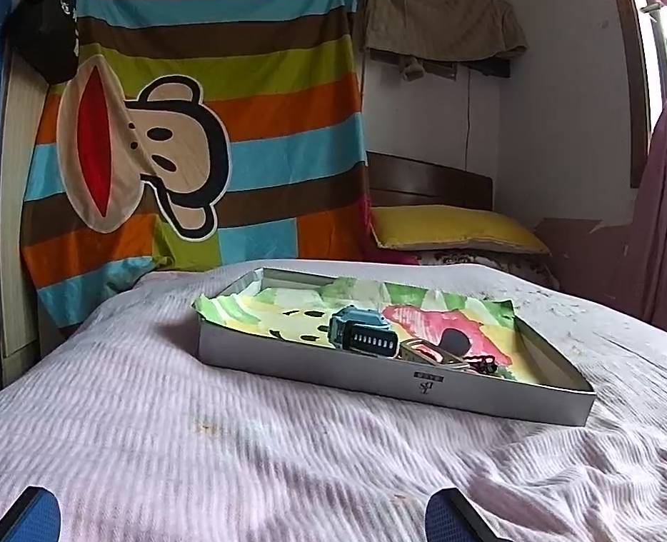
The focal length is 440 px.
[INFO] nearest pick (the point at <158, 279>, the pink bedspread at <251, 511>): The pink bedspread at <251, 511>
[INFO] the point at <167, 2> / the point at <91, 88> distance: 55.0 centimeters
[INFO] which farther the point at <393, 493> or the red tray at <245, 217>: Not in frame
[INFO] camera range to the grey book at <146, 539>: No grey book in this image
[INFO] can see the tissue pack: No
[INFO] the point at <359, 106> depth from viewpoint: 169.1 centimeters
